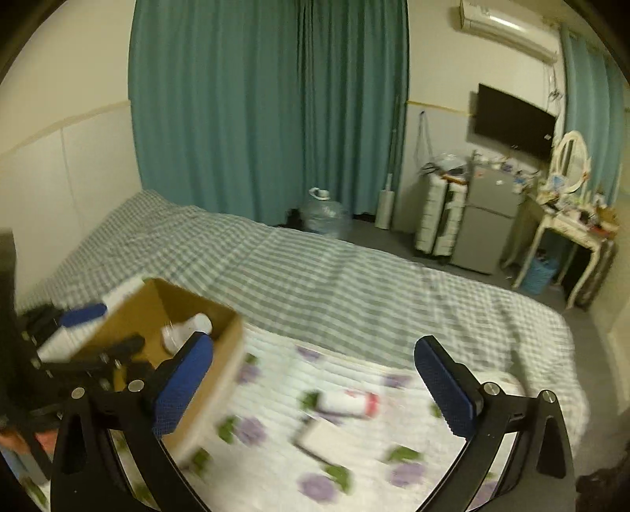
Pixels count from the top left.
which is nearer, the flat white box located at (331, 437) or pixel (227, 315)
The flat white box located at (331, 437) is in front.
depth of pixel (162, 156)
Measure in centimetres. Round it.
Close to 92 centimetres.
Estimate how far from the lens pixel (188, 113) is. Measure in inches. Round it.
It's about 38 inches away.
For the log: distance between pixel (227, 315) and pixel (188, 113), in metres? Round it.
Looks like 1.20 metres.
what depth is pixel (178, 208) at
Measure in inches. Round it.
29 inches, roughly.
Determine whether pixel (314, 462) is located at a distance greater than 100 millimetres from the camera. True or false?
true
